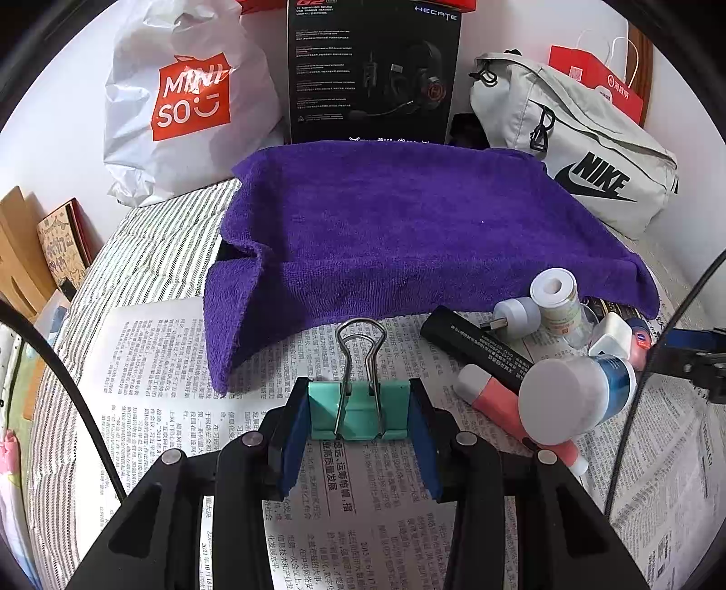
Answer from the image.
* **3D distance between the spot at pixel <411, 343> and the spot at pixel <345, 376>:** 40 millimeters
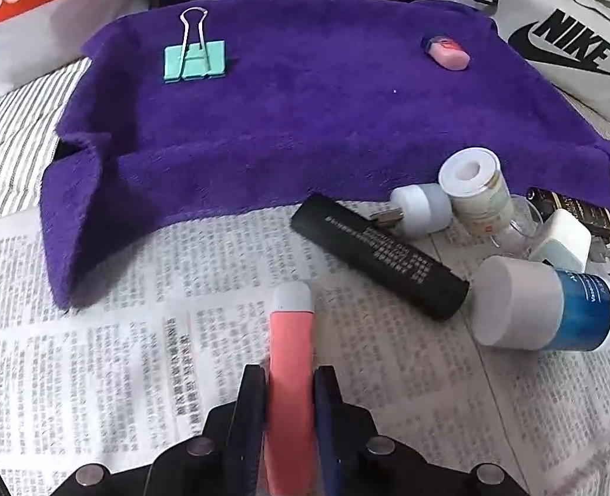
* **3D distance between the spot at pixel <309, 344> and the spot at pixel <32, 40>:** 324 millimeters
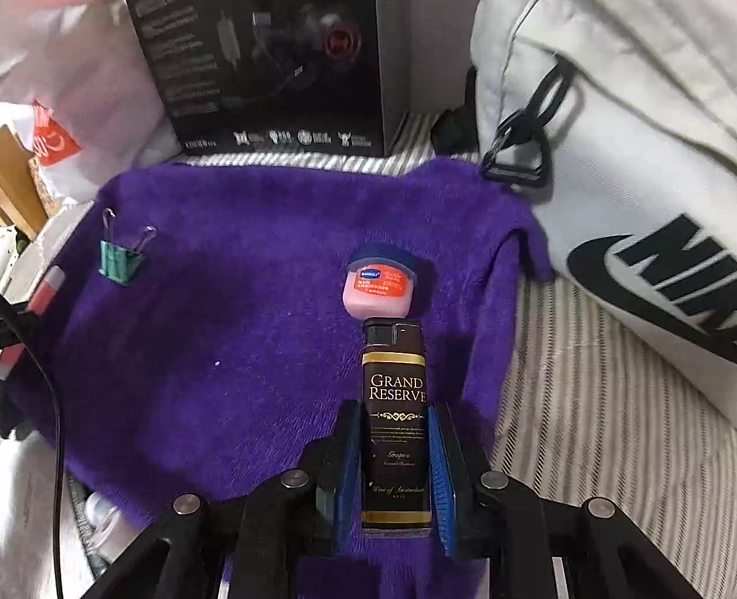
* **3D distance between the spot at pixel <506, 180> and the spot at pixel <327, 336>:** 115 millimeters
